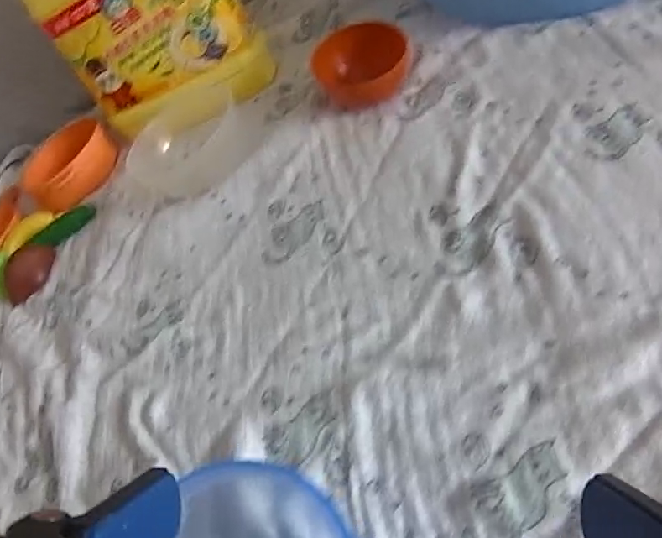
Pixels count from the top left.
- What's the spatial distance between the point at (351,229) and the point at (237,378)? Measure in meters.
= 0.10
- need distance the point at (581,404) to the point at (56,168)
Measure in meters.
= 0.51
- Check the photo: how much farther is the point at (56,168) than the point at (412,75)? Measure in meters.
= 0.14
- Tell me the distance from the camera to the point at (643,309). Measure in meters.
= 0.23
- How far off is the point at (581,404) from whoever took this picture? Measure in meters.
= 0.22
